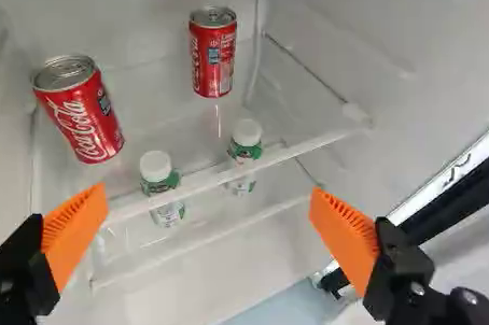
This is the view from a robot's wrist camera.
What is the true length of the red can located at (69,89), not its size in pixels?
[a] 187 mm
[b] 36 mm
[c] 62 mm
[d] 108 mm
[d] 108 mm

Identify whichever of the red can located at (69,89) and the white-capped bottle located at (161,178) lies farther from the camera.
[a] the red can
[b] the white-capped bottle
[b] the white-capped bottle

Looking at the red can located at (69,89), how wide is it?
[a] 52 mm
[b] 144 mm
[c] 86 mm
[a] 52 mm

